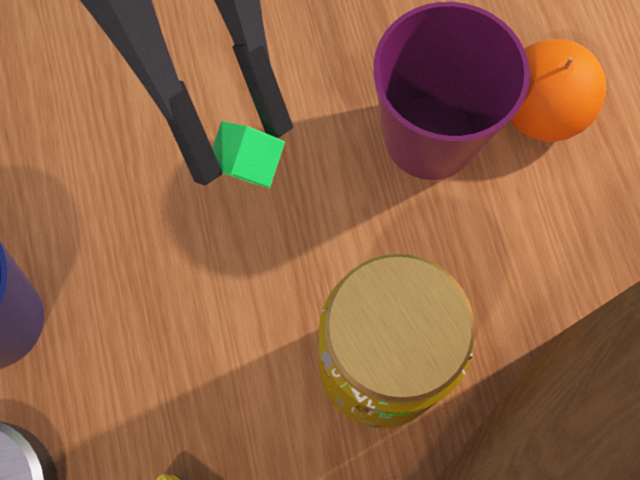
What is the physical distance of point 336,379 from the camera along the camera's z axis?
376 mm

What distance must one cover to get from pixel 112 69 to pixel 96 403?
0.735 ft

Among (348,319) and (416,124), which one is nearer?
(348,319)

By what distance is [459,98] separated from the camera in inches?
20.71

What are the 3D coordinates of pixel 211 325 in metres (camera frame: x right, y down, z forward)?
(-0.067, 0.053, 0.495)

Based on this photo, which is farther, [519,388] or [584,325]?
[519,388]

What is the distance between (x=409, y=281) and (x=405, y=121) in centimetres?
10.7

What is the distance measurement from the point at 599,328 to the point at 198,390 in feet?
0.791

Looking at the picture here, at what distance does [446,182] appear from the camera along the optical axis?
1.714 ft

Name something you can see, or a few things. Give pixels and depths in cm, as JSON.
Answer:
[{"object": "cup", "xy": [446, 85], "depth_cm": 52.2}, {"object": "block", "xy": [247, 153], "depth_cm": 30.2}]

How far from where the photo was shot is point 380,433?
476 mm

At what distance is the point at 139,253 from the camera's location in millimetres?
509

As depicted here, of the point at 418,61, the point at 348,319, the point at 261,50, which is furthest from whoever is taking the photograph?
the point at 418,61

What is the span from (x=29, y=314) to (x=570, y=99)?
34.0 cm

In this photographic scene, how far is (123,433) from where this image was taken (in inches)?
18.74

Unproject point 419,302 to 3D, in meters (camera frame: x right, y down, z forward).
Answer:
(0.045, 0.029, 0.367)

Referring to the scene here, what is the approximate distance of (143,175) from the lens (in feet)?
1.721

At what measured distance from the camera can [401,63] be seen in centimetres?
49.0
